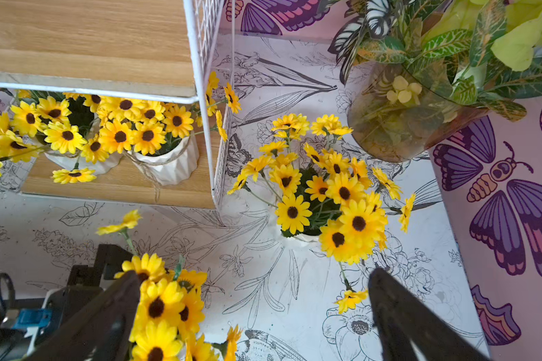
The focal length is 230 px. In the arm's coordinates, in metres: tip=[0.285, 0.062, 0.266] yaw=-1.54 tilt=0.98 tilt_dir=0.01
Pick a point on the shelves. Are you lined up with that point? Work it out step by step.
Shelves: pixel (70, 36)
Spot straight below the gripper: (248, 290)
Error right in the picture ≈ -0.124 m
Error up in the picture ≈ 0.132 m
Picture right, in the arm's axes = (cos(yaw), sin(yaw)) = (cos(-1.54), sin(-1.54)) = (0.031, -1.000)
Picture up, in the arm's axes = (-sin(yaw), cos(yaw)) = (1.000, 0.031)
Move = error right × picture right + error up × picture up = -0.124 × (0.031, -1.000) + 0.132 × (1.000, 0.031) = (0.128, 0.128) m
Goal = tip + move = (0.285, 0.062) + (0.128, 0.128) = (0.413, 0.190) m
Distance to move = √(0.128² + 0.128²) = 0.181 m
Lined up (within 0.02 m)? 0.181 ≥ 0.02, so no
